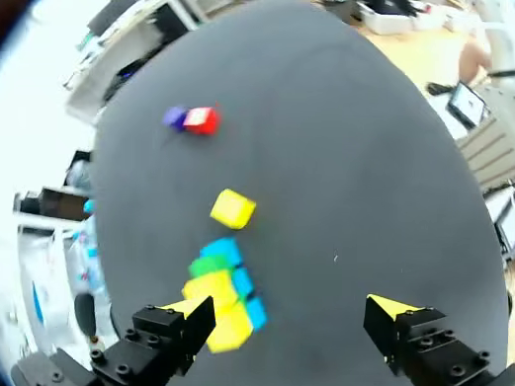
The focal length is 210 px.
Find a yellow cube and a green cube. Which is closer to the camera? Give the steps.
Yellow cube: pixel (233, 209), depth: about 22.0 cm
Green cube: pixel (203, 266), depth: about 18.9 cm
Compare the depths: 18.9 < 22.0
Closer: green cube
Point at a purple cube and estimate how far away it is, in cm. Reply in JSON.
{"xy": [174, 117], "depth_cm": 25.5}
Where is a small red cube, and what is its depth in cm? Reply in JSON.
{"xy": [203, 118], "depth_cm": 24.1}
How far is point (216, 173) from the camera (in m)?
0.262
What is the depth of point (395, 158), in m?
0.219
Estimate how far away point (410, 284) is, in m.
0.202
